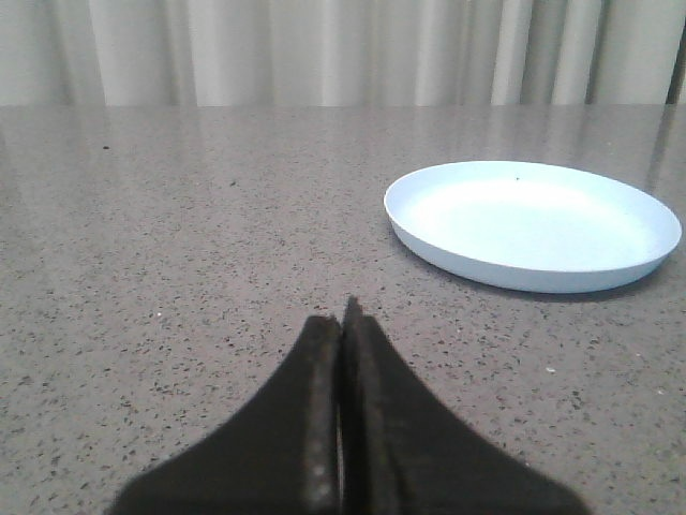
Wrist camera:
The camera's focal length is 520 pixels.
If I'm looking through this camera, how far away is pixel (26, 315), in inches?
10.6
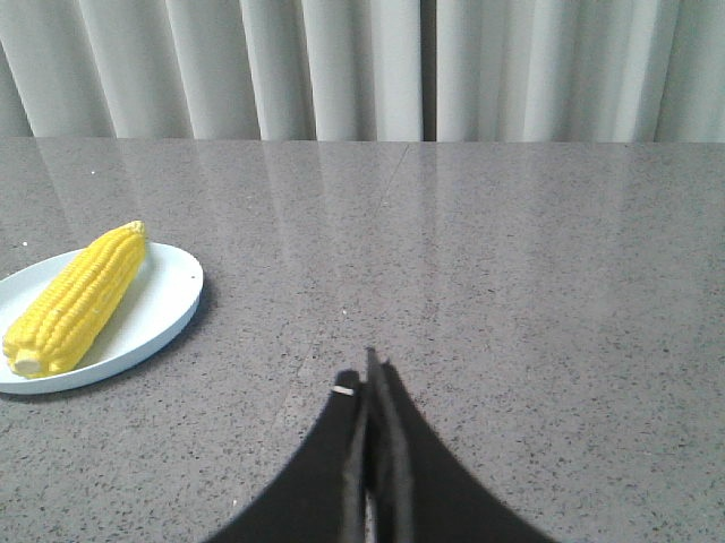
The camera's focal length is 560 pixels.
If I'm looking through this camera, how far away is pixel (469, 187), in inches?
24.6
